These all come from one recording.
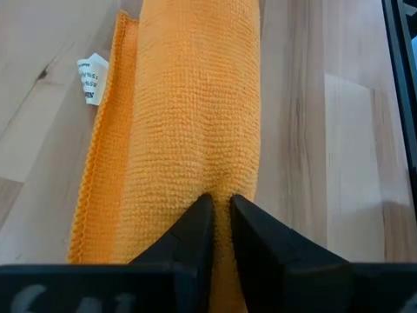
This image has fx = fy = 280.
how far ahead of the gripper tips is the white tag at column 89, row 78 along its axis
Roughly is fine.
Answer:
~2 cm
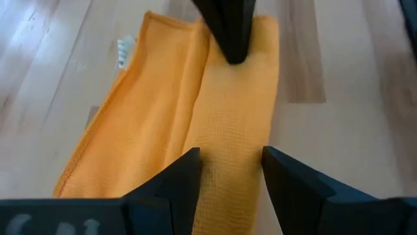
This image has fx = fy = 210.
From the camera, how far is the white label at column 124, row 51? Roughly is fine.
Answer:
~19 cm
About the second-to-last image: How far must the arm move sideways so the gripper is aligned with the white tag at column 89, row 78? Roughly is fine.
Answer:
5 cm to the left
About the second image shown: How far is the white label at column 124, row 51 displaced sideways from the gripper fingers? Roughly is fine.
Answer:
9 cm to the left
